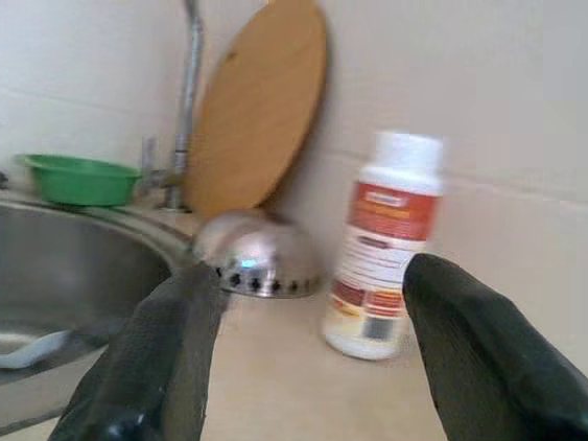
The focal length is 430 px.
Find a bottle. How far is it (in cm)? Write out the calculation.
Pixel: (385, 246)
Endpoints: (357, 358), (411, 133)
Size in the image = √((411 - 357)² + (358 - 133)²) = 231 px
True size ≈ 13.3 cm
Distance from the camera = focal length × true size / size in the image = 430 × 13.3 / 231 = 24.8 cm
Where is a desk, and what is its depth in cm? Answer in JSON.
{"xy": [297, 419], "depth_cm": 19.6}
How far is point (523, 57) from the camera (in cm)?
25.3
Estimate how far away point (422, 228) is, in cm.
23.4
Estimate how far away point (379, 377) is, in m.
0.25
